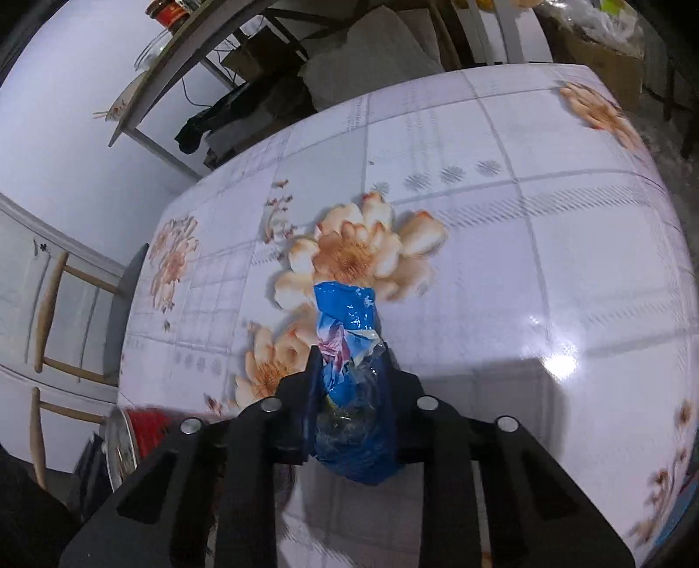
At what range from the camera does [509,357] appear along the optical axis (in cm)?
10.1

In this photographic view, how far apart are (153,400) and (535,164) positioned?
1.358 ft

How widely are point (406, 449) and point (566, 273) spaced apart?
0.11 m

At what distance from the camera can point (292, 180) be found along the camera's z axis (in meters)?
0.23

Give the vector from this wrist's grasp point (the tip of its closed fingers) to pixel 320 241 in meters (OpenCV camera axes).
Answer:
(-0.019, -0.069, 0.055)

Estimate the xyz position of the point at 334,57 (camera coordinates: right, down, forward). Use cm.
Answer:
(-3.9, -79.1, 66.8)

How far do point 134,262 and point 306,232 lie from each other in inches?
32.06

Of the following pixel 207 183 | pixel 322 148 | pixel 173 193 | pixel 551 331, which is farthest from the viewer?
pixel 173 193

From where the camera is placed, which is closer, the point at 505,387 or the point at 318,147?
the point at 505,387

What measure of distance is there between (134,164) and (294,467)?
5.488 ft

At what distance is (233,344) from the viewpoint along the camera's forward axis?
19.2cm

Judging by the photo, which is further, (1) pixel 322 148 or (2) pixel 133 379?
(2) pixel 133 379

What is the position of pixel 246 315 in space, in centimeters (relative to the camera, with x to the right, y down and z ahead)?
(-7.7, 2.1, 19.6)

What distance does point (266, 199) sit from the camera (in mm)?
242

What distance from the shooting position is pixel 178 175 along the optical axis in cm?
127.9

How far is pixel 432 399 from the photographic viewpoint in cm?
8.0

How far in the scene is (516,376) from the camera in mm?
97

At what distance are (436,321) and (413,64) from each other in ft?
3.48

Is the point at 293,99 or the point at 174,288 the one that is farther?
the point at 293,99

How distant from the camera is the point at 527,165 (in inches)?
4.87

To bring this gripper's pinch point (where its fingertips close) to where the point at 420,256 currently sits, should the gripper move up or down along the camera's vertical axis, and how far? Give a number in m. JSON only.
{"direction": "up", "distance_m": 0.054}

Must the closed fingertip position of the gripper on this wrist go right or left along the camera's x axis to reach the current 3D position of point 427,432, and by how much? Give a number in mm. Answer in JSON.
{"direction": "right", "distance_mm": 23}

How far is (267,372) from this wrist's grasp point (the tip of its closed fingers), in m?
0.07

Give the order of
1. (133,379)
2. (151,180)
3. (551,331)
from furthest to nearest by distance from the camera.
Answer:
(151,180), (133,379), (551,331)

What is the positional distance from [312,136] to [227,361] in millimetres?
230

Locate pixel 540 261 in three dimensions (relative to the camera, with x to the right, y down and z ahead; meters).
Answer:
(0.095, -0.013, 0.106)

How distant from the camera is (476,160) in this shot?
14.4 cm
